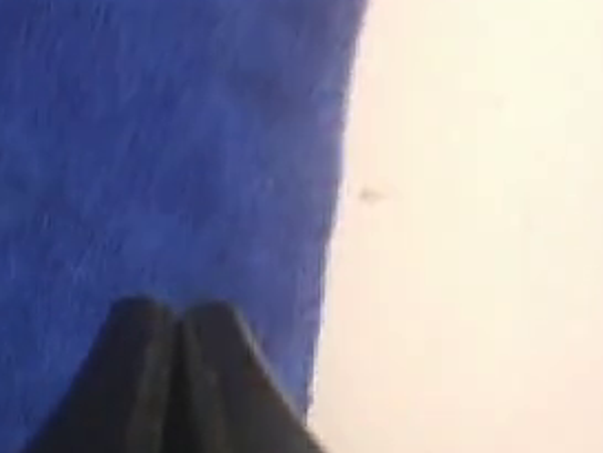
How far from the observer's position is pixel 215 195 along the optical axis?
0.606 feet

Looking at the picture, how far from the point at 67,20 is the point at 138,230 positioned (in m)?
0.038

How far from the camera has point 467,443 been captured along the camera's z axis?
23.0 cm

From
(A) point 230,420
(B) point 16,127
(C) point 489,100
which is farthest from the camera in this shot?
(C) point 489,100

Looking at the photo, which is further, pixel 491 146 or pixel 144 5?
pixel 491 146

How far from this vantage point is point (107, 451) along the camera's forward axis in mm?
86

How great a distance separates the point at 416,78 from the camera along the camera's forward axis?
19.7cm

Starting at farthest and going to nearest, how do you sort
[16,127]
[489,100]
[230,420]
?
[489,100], [16,127], [230,420]

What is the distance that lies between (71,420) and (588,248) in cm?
15.9

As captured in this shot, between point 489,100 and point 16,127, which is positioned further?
point 489,100

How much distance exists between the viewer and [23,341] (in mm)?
176

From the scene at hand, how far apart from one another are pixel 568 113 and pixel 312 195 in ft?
0.184

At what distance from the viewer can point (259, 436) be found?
0.090 metres

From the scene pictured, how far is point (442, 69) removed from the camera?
0.653 feet

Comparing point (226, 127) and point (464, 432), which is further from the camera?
point (464, 432)

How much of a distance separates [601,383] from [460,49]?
0.084 meters

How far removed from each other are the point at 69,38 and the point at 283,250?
2.21 inches

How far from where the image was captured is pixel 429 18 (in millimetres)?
194

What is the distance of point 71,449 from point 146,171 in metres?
0.095

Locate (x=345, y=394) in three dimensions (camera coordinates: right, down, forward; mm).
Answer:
(8, 31, 212)

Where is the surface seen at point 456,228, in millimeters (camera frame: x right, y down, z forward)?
(29, 0, 212)

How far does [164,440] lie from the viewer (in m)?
0.095

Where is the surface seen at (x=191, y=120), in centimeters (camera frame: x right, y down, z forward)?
(-1.8, -1.7, 17.8)
